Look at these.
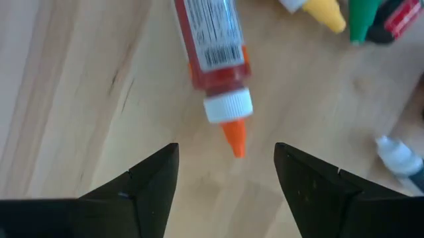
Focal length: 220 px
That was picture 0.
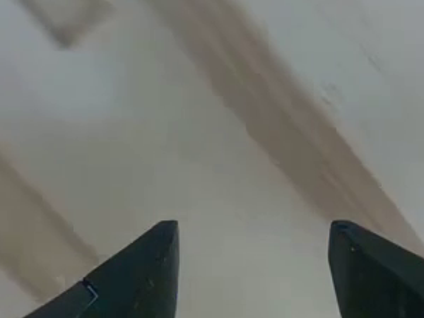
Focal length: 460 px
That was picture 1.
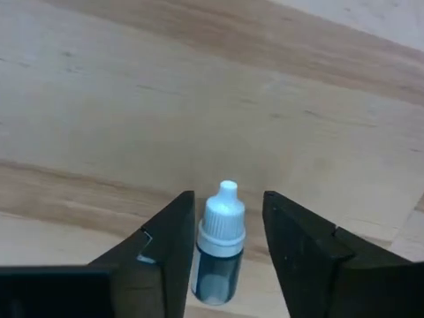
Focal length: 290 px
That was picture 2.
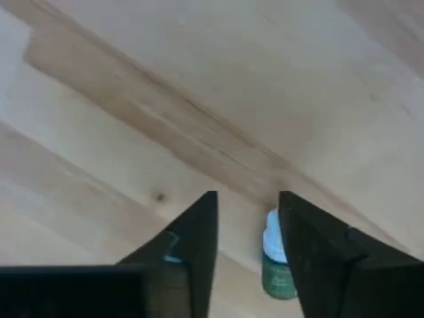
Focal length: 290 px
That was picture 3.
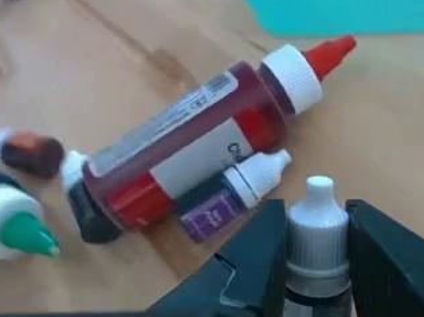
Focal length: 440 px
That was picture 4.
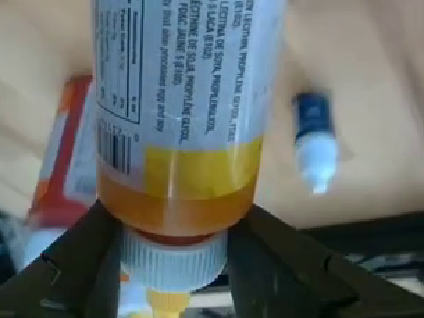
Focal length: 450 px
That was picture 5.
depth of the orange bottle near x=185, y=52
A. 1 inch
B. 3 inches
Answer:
B.
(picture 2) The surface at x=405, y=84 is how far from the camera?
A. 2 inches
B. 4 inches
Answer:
B.
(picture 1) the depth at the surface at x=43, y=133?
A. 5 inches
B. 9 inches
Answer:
A.
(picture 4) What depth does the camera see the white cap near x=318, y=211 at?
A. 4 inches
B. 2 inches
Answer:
A.
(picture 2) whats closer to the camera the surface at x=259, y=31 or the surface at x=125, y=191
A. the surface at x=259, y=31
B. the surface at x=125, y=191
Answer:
A.
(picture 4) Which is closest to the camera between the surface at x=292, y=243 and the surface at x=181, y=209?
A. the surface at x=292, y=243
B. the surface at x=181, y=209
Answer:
A.
